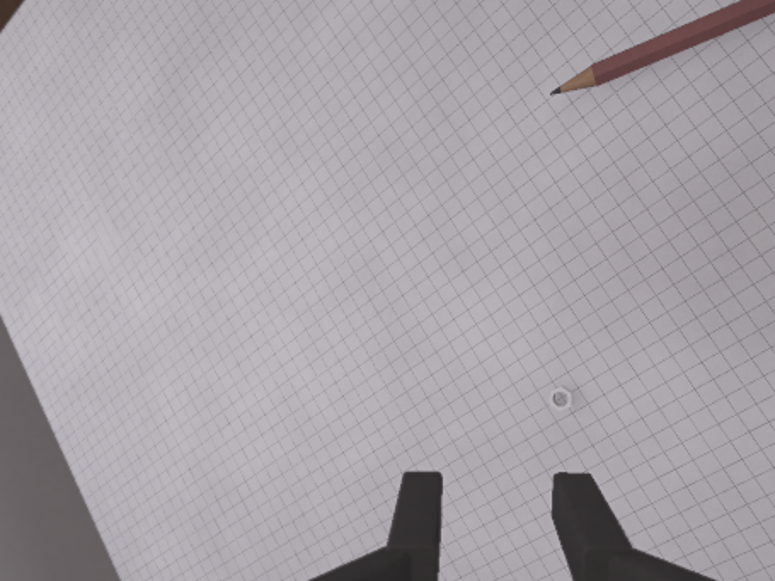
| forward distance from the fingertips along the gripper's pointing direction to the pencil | 10.5 cm |
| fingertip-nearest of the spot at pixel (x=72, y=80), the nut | the nut |
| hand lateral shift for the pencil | right 9.1 cm |
